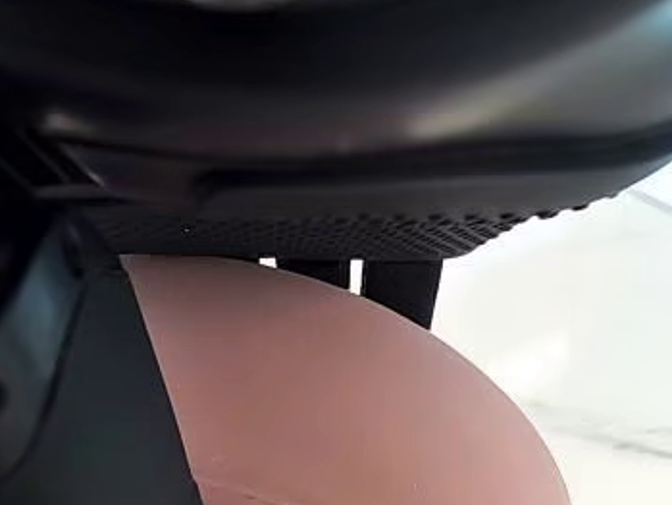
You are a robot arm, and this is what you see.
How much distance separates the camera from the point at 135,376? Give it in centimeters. 6.6 cm
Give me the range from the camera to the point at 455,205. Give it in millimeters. 67 mm
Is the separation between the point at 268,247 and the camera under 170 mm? yes
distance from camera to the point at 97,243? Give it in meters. 0.062 m
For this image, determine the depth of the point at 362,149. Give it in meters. 0.058 m
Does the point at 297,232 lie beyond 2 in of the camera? yes
